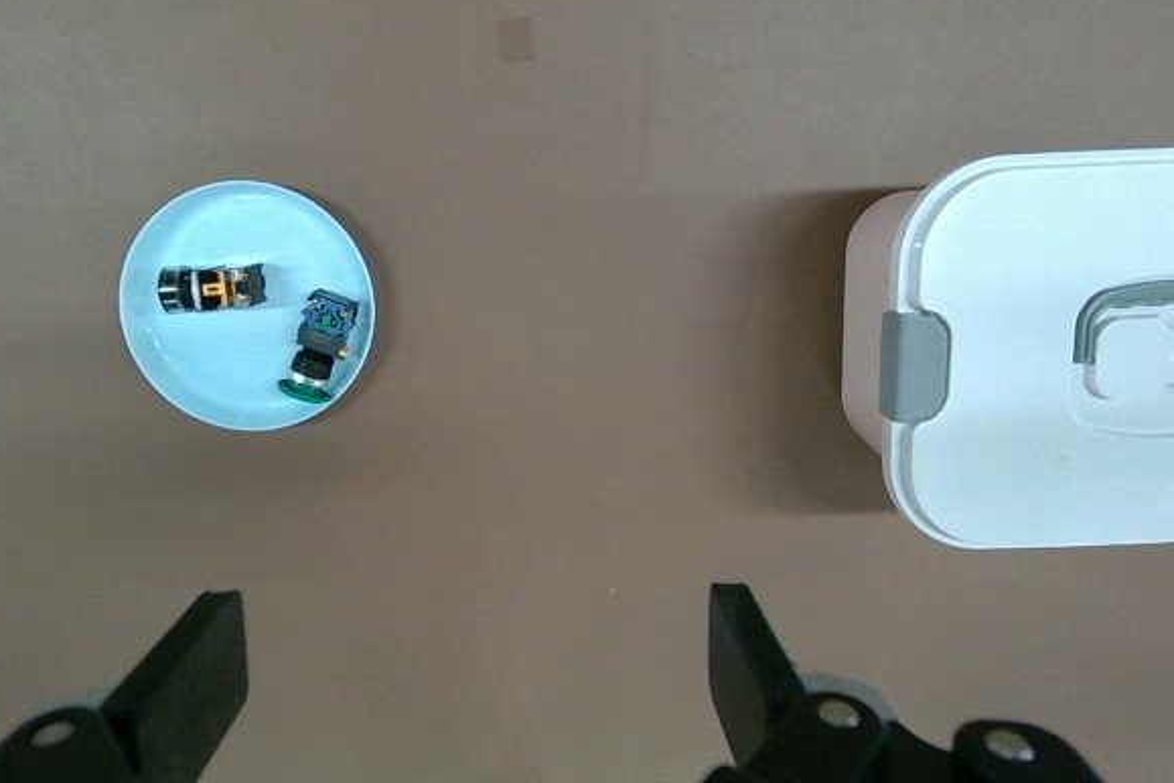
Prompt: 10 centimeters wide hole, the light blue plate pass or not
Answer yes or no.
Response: No.

